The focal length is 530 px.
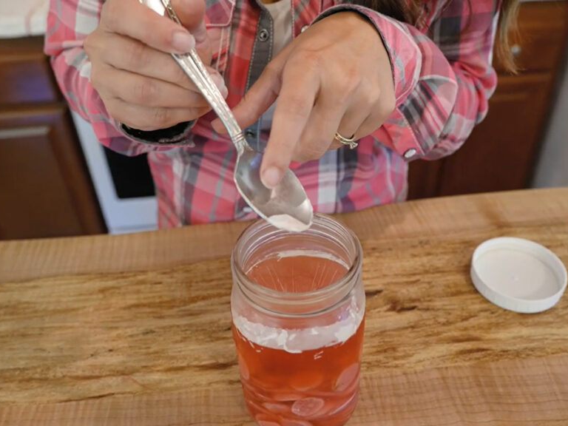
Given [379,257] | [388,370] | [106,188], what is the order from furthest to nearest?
[106,188] > [379,257] > [388,370]

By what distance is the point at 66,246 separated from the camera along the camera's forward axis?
0.65 meters

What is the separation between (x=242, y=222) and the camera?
0.67 meters

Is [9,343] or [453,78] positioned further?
[453,78]

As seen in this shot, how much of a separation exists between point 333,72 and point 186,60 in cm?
11

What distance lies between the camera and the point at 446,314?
547 millimetres

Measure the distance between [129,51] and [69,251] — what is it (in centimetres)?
31

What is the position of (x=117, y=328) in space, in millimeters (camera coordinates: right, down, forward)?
(-172, 120, 553)

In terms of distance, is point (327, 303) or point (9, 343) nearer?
point (327, 303)

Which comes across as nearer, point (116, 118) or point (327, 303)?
point (327, 303)

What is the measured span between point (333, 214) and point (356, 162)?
114 millimetres

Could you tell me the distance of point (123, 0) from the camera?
405 millimetres

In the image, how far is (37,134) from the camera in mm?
1346

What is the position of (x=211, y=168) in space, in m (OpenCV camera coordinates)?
(-0.11, -0.07, 0.78)

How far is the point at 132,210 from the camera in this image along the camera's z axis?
5.06ft

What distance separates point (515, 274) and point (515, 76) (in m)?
1.00

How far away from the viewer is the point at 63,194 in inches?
58.6

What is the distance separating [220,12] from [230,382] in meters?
0.44

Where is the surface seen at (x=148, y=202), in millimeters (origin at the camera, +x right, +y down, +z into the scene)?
(-388, -31, 1528)

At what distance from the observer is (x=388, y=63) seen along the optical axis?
0.48 metres

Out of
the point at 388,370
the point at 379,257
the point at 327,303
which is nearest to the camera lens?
the point at 327,303

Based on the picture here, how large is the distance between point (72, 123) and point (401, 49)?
3.48 feet

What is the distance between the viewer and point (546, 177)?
1.66 m
